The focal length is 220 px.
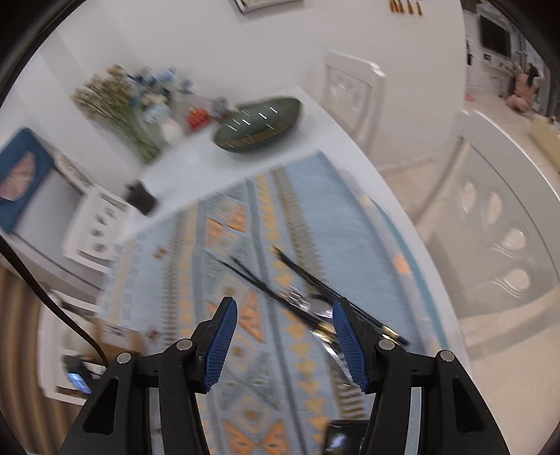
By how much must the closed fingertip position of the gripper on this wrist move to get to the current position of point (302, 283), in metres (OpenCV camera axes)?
(0.032, 0.016, 0.194)

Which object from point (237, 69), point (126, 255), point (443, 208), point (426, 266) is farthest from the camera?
point (237, 69)

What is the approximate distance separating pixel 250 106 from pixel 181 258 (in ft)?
1.726

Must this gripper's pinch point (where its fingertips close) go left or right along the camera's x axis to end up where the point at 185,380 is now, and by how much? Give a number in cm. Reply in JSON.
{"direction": "left", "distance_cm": 3.3}

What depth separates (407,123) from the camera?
0.375 meters

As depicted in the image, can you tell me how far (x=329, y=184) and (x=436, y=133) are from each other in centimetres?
26.4

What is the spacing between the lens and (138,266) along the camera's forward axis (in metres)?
0.485

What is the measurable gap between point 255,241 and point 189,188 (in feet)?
1.132

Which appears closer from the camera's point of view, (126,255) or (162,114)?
(126,255)

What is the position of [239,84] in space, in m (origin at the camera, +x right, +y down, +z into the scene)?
(-0.177, -0.702, 0.717)

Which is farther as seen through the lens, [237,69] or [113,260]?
[237,69]

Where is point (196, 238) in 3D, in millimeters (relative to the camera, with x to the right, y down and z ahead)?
(-189, -23, 457)

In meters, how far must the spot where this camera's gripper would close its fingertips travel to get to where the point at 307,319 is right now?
0.181

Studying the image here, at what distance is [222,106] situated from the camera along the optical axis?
29.07 inches

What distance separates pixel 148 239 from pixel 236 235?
0.311m

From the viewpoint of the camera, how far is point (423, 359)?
0.064 meters

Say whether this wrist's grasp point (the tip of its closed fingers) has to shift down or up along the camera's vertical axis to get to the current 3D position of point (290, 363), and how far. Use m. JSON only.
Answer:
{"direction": "down", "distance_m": 0.123}

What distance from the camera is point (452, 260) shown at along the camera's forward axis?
33.8cm

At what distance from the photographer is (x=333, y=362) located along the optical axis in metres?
0.253

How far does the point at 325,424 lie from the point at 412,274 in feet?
0.801

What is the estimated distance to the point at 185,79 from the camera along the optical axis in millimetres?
625

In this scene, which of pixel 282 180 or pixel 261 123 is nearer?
pixel 282 180

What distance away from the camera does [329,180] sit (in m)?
0.413

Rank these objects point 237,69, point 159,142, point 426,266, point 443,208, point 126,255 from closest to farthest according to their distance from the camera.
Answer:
point 426,266
point 443,208
point 126,255
point 237,69
point 159,142

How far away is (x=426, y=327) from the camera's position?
22.9cm

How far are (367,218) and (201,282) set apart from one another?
31.9 cm

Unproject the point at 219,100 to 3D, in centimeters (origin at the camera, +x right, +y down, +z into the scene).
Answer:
(-26.3, -63.1, 73.4)
